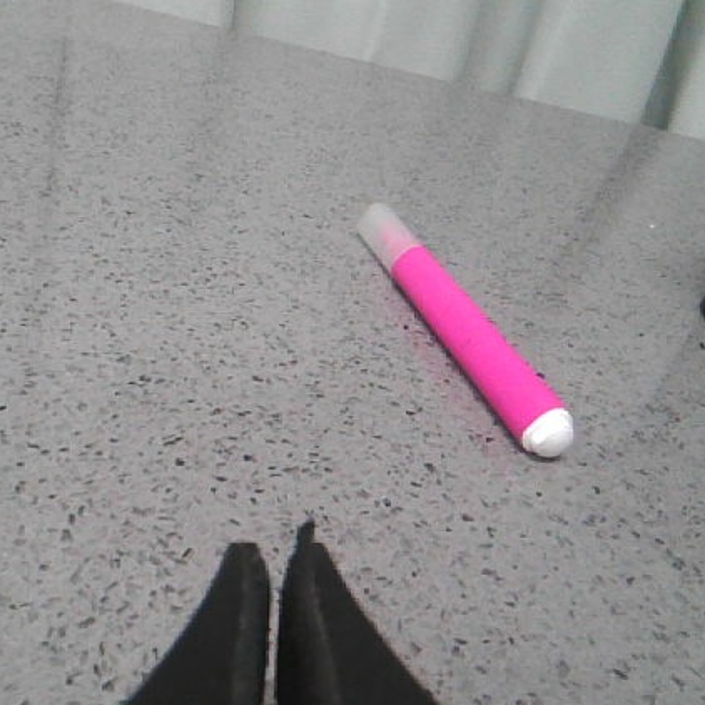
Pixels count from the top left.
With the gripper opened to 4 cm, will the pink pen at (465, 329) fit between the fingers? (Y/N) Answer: Y
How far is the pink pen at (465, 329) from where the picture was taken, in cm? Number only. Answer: 26.0
